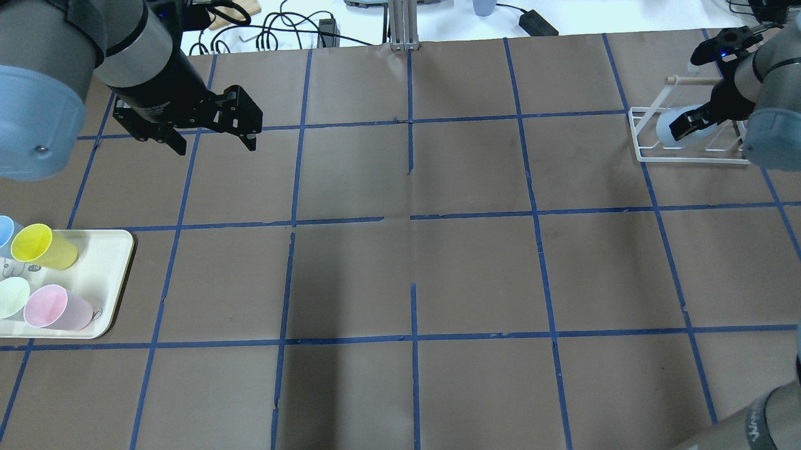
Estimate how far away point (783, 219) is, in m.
0.840
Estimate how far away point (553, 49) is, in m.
1.043
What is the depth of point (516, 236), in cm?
85.8
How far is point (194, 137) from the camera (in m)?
0.993
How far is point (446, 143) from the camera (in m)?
0.951
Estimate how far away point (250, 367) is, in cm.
77.7
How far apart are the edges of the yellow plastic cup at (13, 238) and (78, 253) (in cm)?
10.4
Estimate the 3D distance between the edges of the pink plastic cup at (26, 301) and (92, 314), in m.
0.102
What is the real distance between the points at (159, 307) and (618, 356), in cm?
84.2
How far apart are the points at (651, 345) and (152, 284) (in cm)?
93.6
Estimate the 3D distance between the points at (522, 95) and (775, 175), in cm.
52.4
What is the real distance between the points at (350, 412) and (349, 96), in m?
0.686
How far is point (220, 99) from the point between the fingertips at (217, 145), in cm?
11.2
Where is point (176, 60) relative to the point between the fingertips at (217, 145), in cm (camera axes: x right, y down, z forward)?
2.9, -5.0, -15.8
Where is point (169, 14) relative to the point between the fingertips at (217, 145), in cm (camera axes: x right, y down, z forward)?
0.9, -10.5, -13.3
